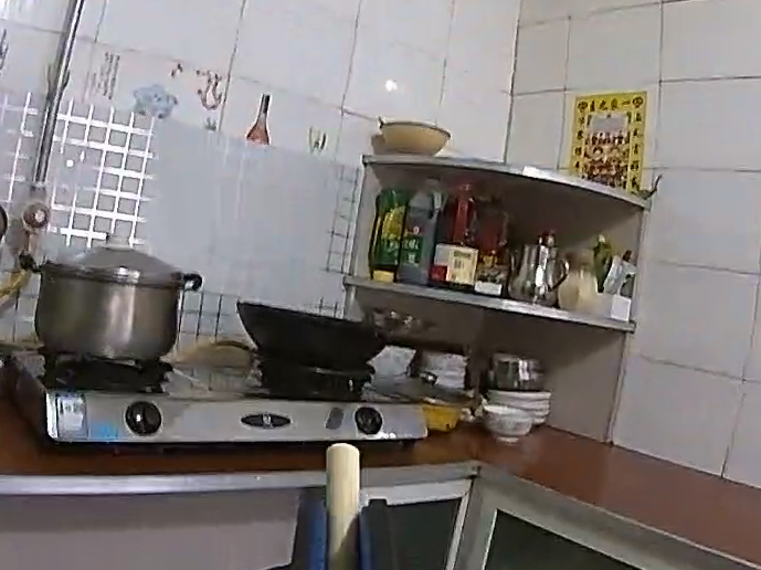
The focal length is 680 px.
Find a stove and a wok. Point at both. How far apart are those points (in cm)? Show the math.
Stove: pixel (74, 401), depth ≈ 91.2 cm
Wok: pixel (288, 336), depth ≈ 126.9 cm
Offset in the image plane ≈ 29.7 cm
Depth offset = 126.9 - 91.2 = 35.7 cm
Straight-line distance = √(offset in the image plane² + depth offset²) = √(29.7² + 35.7²) = 46.4 cm
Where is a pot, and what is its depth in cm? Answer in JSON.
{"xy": [111, 302], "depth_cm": 102.8}
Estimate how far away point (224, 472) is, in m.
0.98
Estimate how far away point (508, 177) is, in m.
1.62
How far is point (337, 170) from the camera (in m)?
1.71
